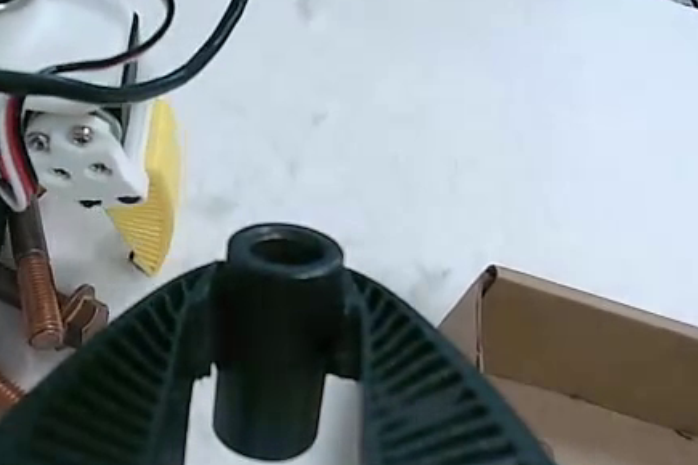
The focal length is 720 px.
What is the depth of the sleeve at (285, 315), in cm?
12.9
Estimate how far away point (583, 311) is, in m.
0.224
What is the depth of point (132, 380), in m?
0.099
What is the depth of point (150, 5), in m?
0.351
